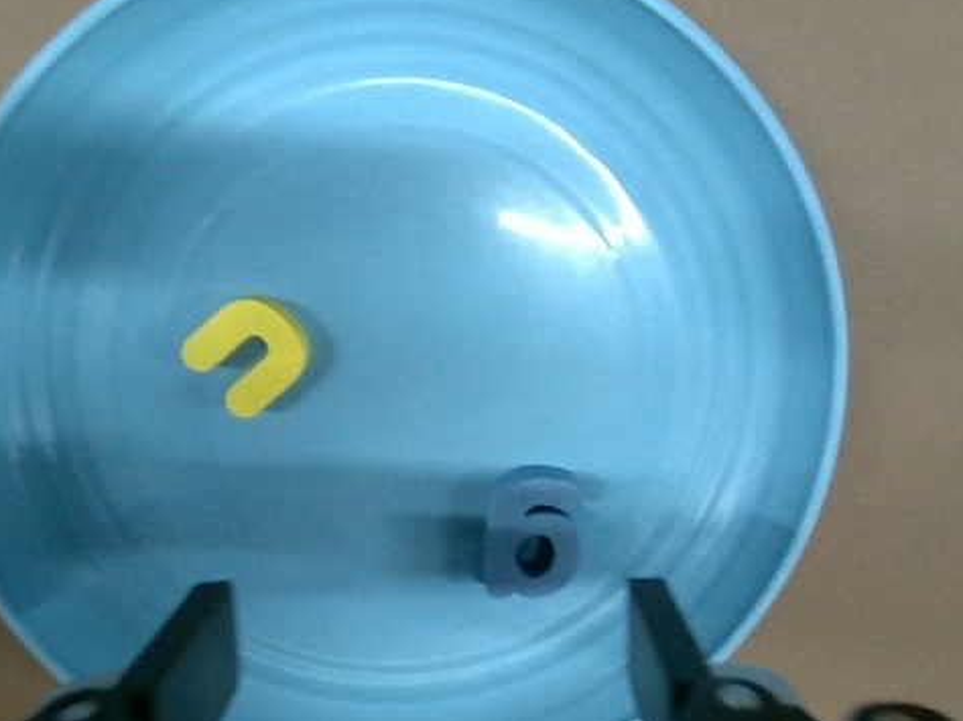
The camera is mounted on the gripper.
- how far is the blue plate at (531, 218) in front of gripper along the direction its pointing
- About 2.7 centimeters.
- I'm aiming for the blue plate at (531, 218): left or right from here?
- It's right for the blue plate at (531, 218).
